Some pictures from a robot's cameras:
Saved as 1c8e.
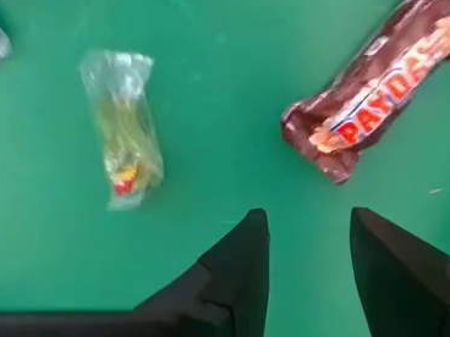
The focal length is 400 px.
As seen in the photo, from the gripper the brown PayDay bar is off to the right.
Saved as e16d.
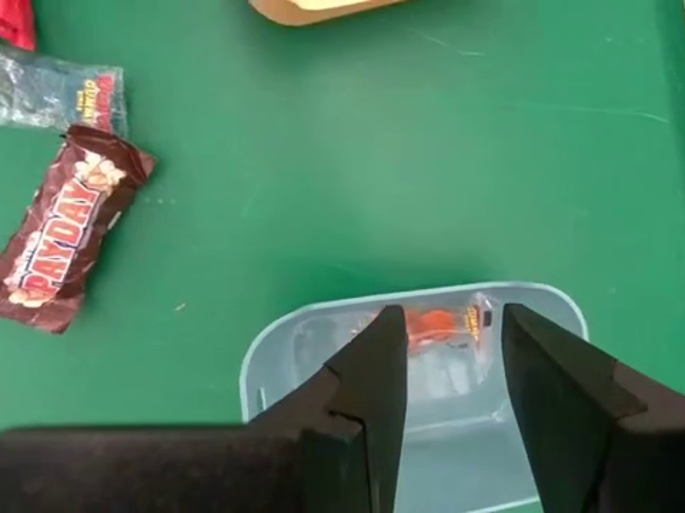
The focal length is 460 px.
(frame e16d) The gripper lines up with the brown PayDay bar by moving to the left.
